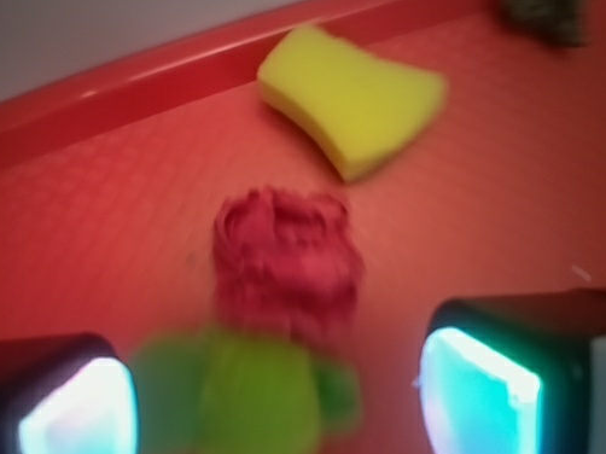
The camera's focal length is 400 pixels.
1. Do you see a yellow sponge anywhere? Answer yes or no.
yes
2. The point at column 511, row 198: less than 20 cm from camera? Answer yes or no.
yes
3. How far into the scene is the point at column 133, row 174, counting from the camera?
13.8 cm
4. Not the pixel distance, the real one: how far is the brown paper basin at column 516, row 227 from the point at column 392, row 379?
not visible
